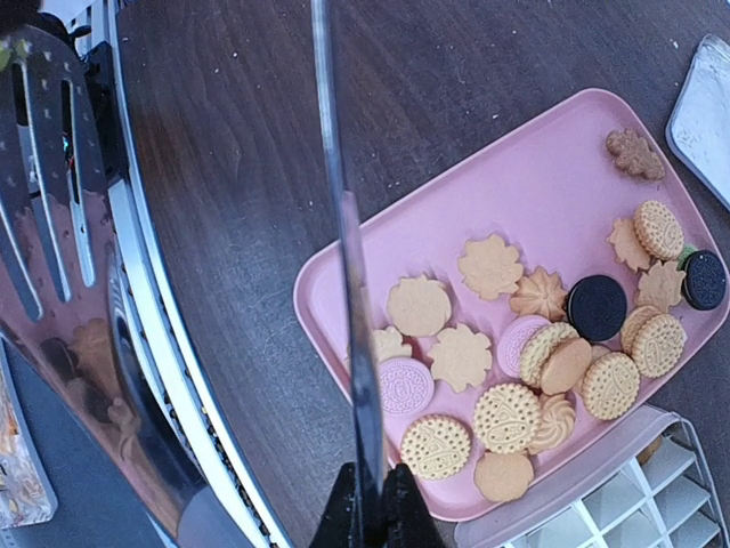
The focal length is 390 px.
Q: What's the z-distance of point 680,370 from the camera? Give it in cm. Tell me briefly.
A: The depth of point 680,370 is 23.4 centimeters.
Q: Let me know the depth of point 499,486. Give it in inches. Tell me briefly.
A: Point 499,486 appears at a camera distance of 8.8 inches.
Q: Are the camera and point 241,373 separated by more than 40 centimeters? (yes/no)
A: no
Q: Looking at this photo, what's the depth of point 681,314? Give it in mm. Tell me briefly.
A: Point 681,314 lies at roughly 235 millimeters from the camera.
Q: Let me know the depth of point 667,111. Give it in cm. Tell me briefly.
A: Point 667,111 has a depth from the camera of 25.4 centimeters.
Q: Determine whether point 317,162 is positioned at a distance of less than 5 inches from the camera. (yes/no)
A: no
